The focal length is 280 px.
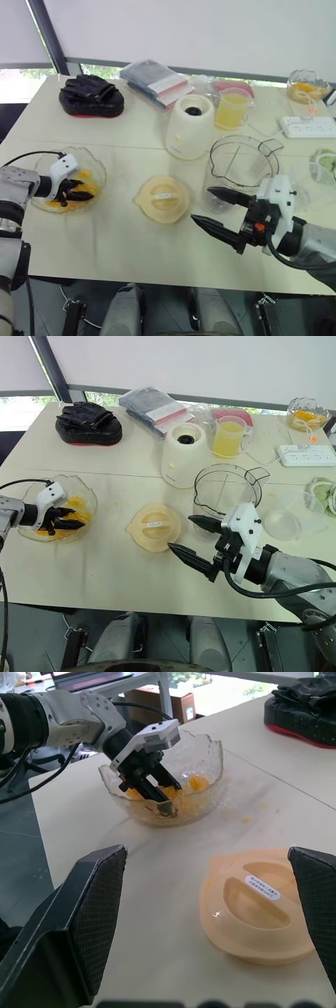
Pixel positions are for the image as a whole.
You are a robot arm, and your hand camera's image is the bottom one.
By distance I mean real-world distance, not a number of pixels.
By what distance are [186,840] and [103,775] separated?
15.8 centimetres

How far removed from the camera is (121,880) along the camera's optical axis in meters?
0.097

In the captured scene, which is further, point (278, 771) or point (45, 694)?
point (278, 771)

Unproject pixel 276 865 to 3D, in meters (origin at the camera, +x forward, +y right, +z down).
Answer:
(0.301, 0.120, 0.028)

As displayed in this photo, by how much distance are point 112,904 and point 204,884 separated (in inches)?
8.61

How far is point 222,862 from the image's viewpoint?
0.323 metres

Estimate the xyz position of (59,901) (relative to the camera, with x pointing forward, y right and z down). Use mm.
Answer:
(66, -25, 14)

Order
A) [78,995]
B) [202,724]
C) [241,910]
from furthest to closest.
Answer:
[202,724] > [241,910] > [78,995]

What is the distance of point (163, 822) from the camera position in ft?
1.319

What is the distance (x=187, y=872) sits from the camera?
1.097 ft

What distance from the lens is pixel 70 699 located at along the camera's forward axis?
1.089ft

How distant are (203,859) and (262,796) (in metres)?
0.164

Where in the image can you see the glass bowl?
(208,777)

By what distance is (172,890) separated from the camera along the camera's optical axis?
315 mm

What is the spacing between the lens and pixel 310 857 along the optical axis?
85 millimetres

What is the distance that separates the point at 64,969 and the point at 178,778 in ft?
1.450

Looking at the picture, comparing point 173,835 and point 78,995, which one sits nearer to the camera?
point 78,995

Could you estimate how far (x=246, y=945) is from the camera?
243 mm
